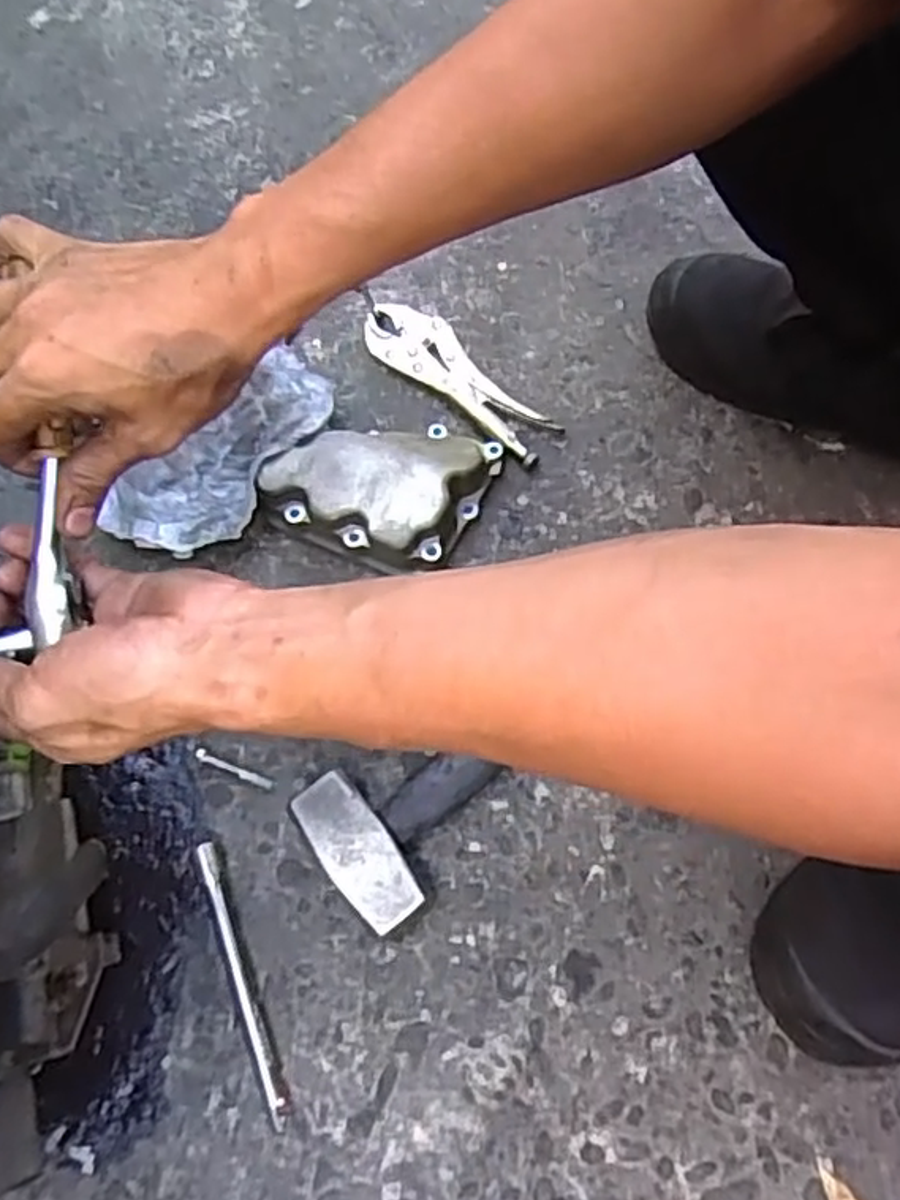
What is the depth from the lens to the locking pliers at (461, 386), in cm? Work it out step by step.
Opposite edges: (369, 300), (559, 436)
True size parallel to the image plane ≈ 17.3 cm
Size in the image = √((559 − 369)² + (436 − 300)²) = 234 px
Focal length ≈ 940 px
Depth = focal length × true size ÷ size in the image = 940 × 17.3 ÷ 234 = 69.5 cm
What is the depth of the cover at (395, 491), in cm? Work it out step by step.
Opposite edges: (262, 467), (479, 515)
True size parallel to the image plane ≈ 15.3 cm
Size in the image = √((479 − 262)² + (515 − 467)²) = 222 px
Depth = focal length × true size ÷ size in the image = 940 × 15.3 ÷ 222 = 64.8 cm
